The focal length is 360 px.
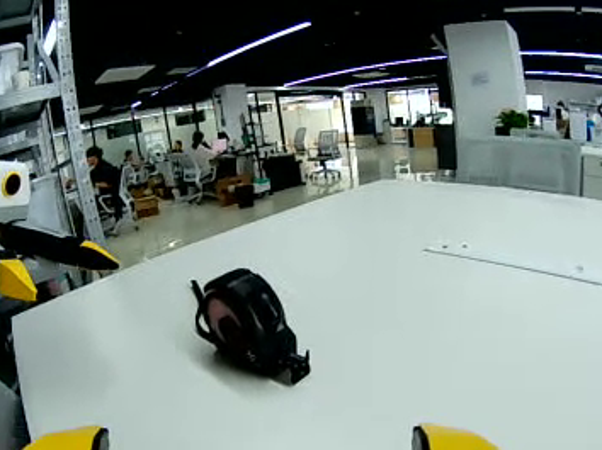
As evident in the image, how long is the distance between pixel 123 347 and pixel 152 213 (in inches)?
190.20

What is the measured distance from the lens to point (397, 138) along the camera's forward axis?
5355 mm

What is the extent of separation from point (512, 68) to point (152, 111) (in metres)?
5.396

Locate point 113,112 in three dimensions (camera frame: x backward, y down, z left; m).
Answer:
(-4.862, -1.826, 2.856)

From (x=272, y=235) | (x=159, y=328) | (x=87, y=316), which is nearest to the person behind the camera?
(x=159, y=328)

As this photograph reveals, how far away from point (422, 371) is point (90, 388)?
317 mm

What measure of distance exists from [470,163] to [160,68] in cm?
508.6

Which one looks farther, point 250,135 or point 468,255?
point 250,135

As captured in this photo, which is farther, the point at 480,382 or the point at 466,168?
the point at 466,168

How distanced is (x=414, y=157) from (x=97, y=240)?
16.340 ft

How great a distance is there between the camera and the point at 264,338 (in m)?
0.287

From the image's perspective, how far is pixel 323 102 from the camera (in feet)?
17.476

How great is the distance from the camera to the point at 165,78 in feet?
16.555

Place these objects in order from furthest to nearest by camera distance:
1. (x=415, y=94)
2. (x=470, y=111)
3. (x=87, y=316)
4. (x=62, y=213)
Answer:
(x=415, y=94) > (x=470, y=111) > (x=62, y=213) > (x=87, y=316)

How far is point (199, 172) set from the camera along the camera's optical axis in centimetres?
526.1

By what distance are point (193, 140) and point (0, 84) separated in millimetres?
4619

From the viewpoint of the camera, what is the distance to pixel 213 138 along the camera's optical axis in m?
5.442

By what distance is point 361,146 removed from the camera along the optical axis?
544.7cm

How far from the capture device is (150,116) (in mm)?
5097

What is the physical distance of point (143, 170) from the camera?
5.091 metres

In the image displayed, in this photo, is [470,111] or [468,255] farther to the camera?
[470,111]

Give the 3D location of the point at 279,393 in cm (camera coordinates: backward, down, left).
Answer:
(-27.3, 13.8, 1.6)

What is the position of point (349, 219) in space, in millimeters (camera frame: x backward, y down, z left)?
(-781, -12, -106)
